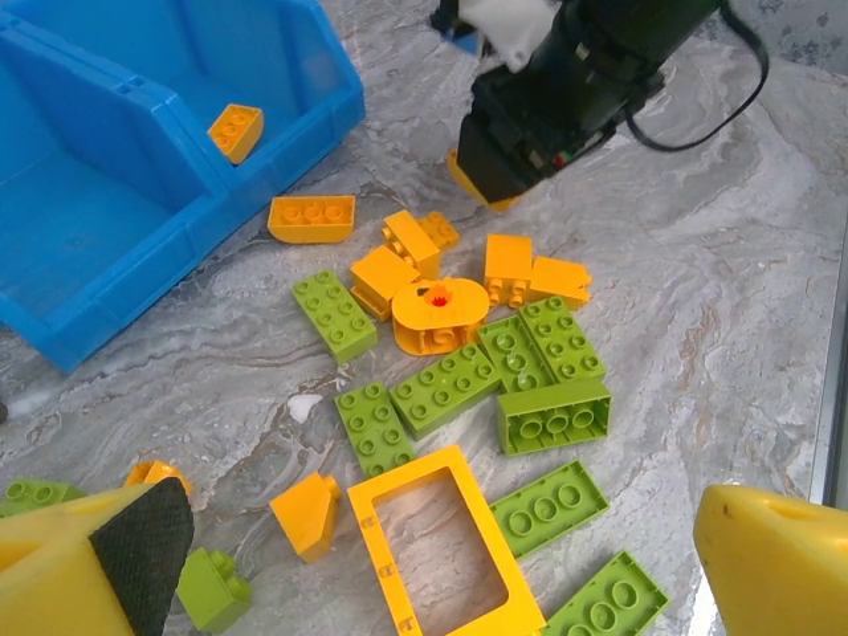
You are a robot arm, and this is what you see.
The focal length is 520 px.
The span of the lime green plastic brick at (322, 297) from edge to edge is 3.1 cm.
Of the bright blue plastic bin and the lime green plastic brick at (322, 297), the camera is closer to the lime green plastic brick.
Going straight from the lime green lego at (372, 424) to the lime green plastic brick at (322, 297) covers 9.7 cm.
